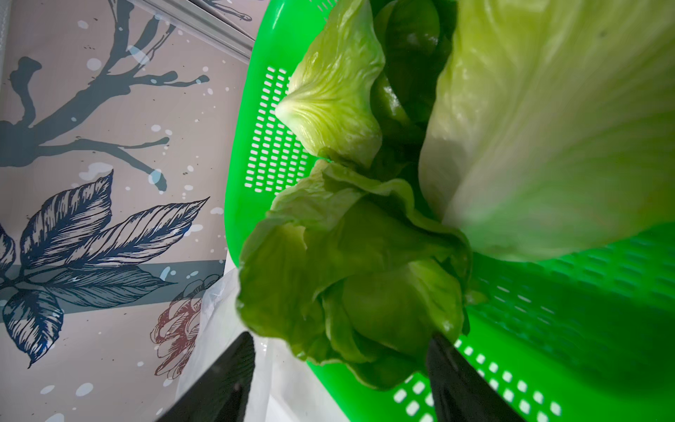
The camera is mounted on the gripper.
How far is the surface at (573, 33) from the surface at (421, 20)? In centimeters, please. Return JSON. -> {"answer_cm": 11.1}
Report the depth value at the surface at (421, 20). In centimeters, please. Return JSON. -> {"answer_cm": 14.4}
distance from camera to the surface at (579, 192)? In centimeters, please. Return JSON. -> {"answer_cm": 7.7}
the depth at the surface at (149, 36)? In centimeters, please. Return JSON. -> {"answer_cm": 42.6}
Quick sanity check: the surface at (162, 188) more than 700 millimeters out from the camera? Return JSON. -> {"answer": false}
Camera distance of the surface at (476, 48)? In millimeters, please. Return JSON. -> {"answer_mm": 77}
